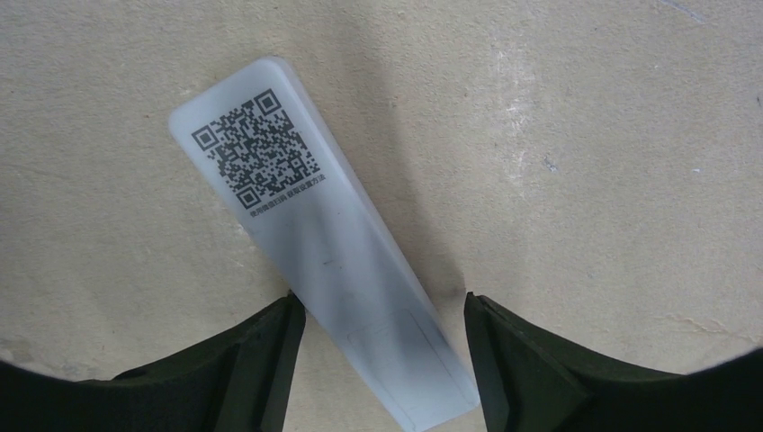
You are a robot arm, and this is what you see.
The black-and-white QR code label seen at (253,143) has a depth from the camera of 0.106 meters.
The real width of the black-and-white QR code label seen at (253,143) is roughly 0.025 meters.
